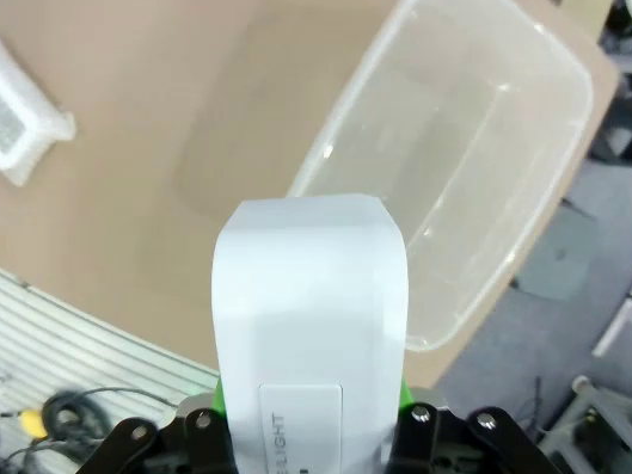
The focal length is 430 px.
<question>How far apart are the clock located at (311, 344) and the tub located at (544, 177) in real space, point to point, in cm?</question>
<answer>~37.2 cm.</answer>
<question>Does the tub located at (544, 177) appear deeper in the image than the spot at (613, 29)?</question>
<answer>No.</answer>
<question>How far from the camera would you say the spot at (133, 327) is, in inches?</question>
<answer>~19.3 in.</answer>
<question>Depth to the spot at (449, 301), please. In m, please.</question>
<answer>~0.436 m.</answer>
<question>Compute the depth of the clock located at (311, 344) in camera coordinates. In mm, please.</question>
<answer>~93 mm.</answer>
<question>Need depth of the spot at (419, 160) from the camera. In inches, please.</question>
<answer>~18.1 in.</answer>
